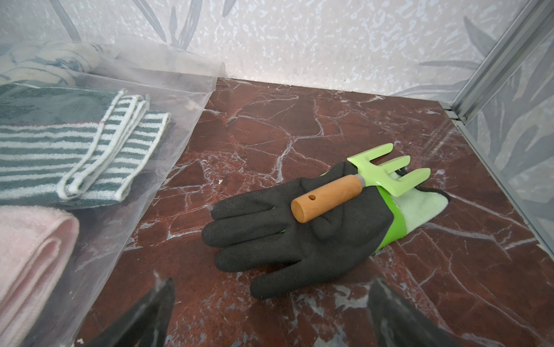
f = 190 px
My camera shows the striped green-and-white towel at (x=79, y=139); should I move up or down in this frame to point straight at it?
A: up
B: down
A
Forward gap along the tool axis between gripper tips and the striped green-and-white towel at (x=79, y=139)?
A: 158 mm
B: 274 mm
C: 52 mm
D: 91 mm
A
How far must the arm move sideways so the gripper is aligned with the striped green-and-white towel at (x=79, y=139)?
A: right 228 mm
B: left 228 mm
B
